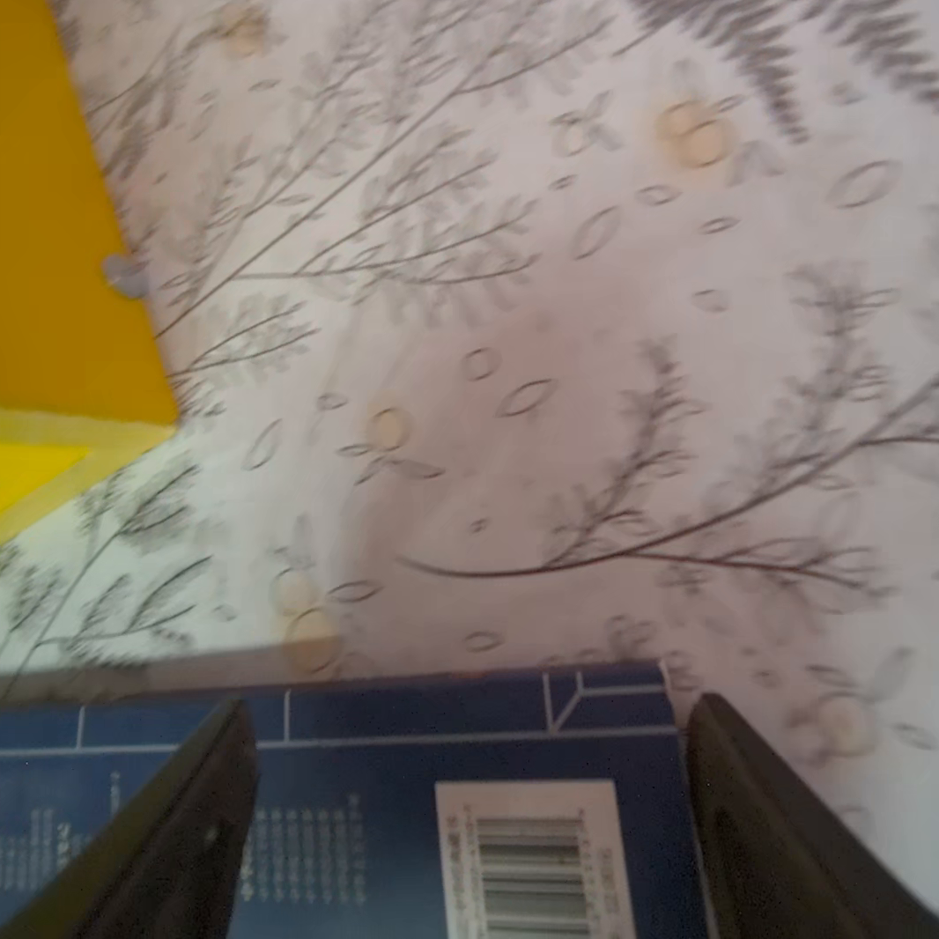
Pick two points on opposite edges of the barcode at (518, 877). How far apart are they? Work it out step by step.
Actual size ≈ 1.7 cm
Endpoints: (480, 881), (585, 872)
Apparent size = √((585 - 480)² + (881 - 872)²) = 105 px
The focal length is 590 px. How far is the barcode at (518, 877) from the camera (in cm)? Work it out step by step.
Depth = focal length · actual size / apparent size = 590 · 1.7 / 105 = 9.6 cm
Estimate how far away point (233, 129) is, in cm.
14.0
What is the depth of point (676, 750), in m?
0.090
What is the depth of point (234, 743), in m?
0.088
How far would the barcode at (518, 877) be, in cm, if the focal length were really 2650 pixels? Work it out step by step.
Depth = focal length · actual size / apparent size = 2650 · 1.7 / 105 = 42.9 cm
